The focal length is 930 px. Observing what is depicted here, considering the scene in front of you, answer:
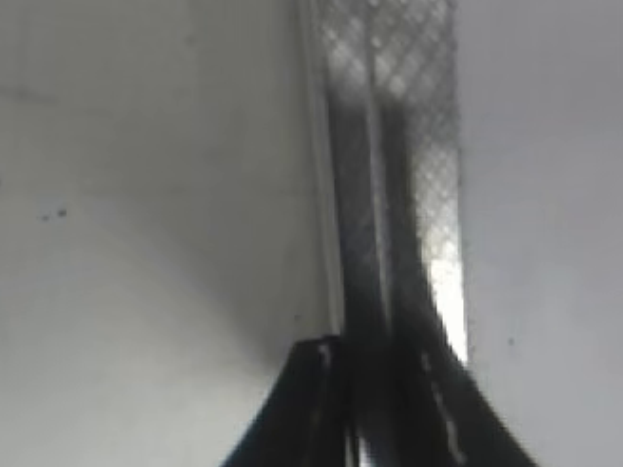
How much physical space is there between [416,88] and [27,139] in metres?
0.047

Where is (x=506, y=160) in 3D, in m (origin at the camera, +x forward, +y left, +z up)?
(0.112, -0.023, 0.009)

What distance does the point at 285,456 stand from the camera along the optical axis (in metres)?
0.090

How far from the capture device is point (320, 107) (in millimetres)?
107

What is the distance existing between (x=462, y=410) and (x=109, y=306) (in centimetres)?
4.7

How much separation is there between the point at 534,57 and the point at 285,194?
0.111 feet

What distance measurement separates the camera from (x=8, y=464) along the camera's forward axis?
12.9cm

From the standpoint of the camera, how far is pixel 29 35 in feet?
0.354

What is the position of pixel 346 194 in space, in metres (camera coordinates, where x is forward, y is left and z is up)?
(0.109, -0.004, 0.005)

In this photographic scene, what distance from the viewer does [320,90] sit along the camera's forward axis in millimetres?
106

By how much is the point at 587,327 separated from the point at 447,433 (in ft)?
0.123

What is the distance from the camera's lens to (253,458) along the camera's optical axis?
0.090m

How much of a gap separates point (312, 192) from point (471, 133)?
0.067ft

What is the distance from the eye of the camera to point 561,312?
120 mm

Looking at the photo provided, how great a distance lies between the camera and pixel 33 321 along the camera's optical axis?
121 millimetres

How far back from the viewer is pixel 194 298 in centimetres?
12.0

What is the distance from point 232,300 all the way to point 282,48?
0.111 feet

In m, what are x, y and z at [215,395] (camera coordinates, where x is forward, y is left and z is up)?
(0.126, 0.013, -0.021)
